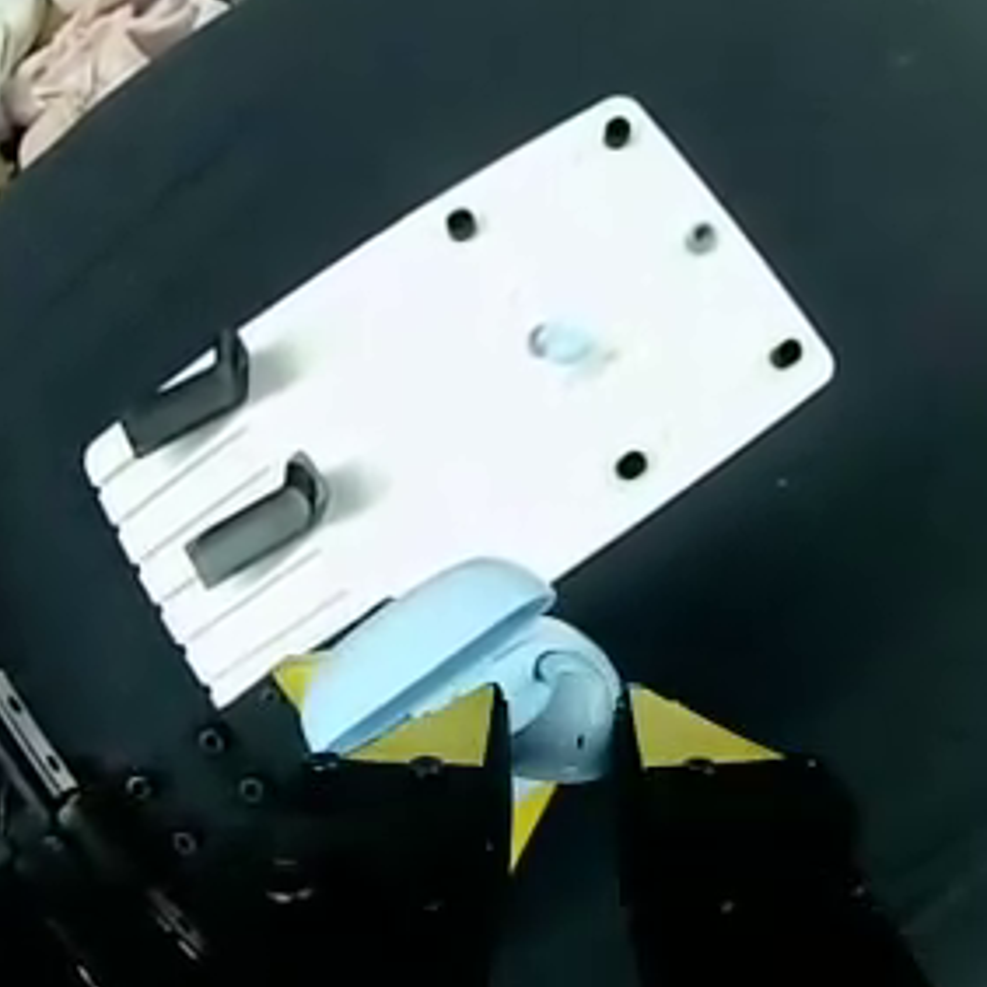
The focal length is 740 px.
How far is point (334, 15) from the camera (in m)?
0.327
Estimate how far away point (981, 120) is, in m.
0.332
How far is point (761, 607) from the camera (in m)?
0.292
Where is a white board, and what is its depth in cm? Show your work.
Pixel: (467, 383)
Opposite edges: (346, 261), (555, 576)
Apparent size = sqrt((555 - 346)^2 + (576 - 261)^2) = 378 px
Actual size: about 15.7 cm
Distance from the camera = focal length * actual size / apparent size = 740 * 15.7 / 378 = 30.7 cm
